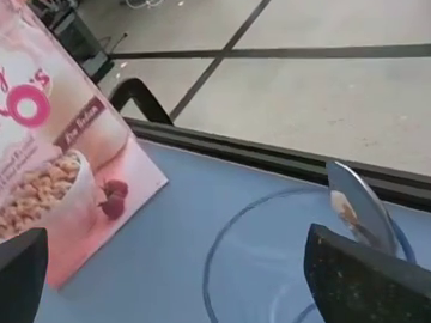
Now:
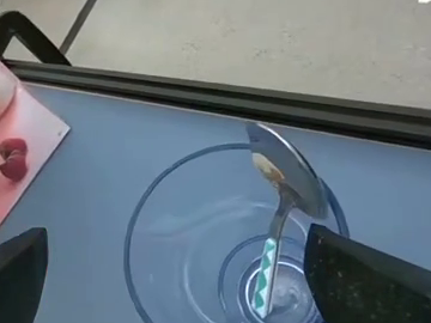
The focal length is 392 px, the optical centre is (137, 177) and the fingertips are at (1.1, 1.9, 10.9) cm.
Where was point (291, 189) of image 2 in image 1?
[363, 229]
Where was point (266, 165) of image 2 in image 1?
[340, 203]
